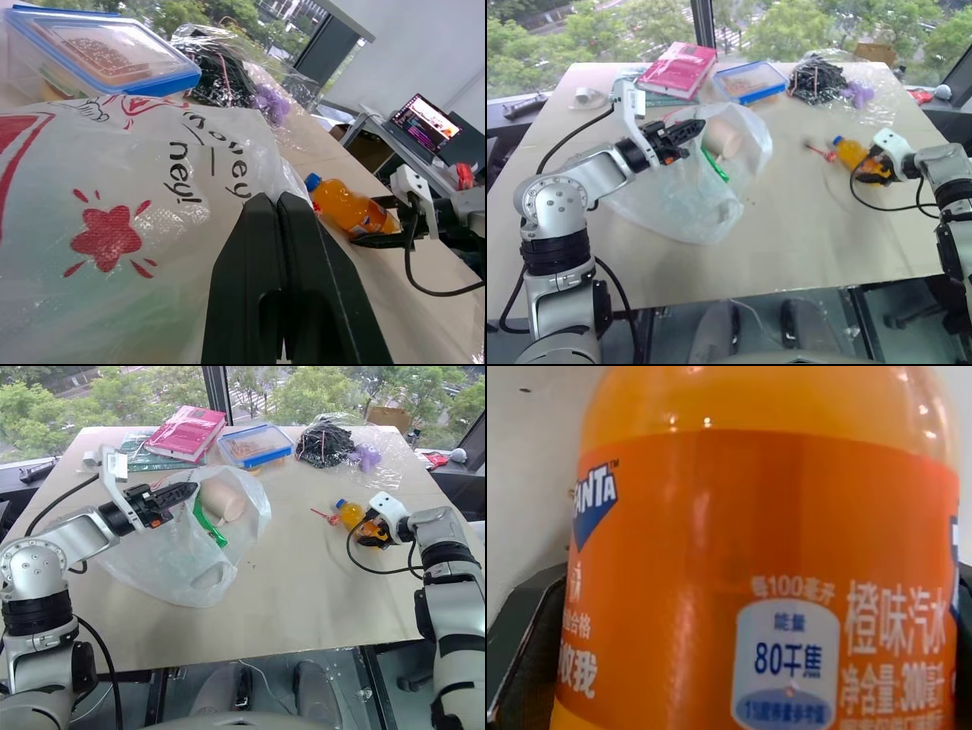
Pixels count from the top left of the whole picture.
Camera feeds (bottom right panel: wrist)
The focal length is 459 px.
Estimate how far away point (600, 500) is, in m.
0.064
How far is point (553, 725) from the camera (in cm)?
6.7
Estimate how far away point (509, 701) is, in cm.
6.0
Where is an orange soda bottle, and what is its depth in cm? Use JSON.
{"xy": [766, 568], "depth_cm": 5.7}
